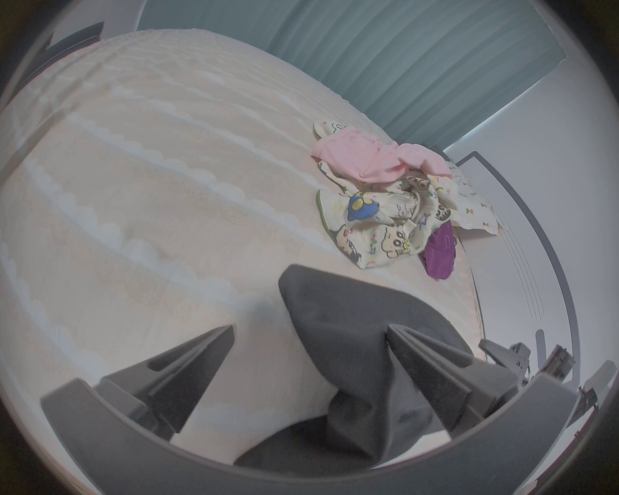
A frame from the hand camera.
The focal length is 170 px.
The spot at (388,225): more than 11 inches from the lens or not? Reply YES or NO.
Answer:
NO.
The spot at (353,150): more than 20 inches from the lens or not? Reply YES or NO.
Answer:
NO.
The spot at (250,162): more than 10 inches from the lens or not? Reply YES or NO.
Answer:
NO.
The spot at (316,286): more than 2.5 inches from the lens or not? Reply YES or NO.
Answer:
YES.
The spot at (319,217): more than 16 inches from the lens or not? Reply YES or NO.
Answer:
NO.
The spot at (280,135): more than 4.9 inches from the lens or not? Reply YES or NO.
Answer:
YES.
